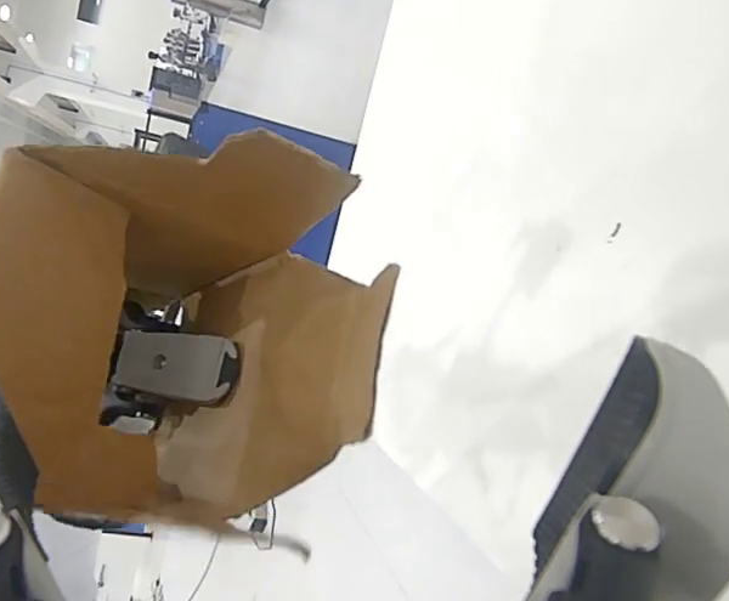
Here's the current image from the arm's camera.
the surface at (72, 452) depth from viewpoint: 142 millimeters
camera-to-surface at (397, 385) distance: 520 millimeters
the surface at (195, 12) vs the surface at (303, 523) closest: The surface at (303, 523)
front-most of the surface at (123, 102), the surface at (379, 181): The surface at (379, 181)
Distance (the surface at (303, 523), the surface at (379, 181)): 2281 millimeters
